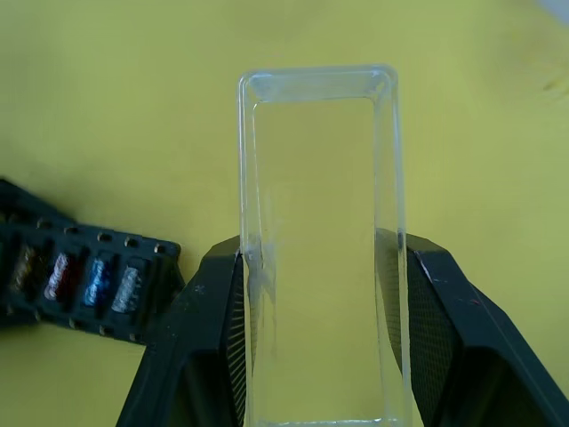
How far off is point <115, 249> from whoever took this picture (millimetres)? 161mm
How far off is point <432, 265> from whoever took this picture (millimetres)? 72mm
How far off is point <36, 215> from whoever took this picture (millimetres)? 171mm
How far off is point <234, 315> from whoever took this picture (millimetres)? 66mm
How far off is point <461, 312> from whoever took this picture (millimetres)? 62mm
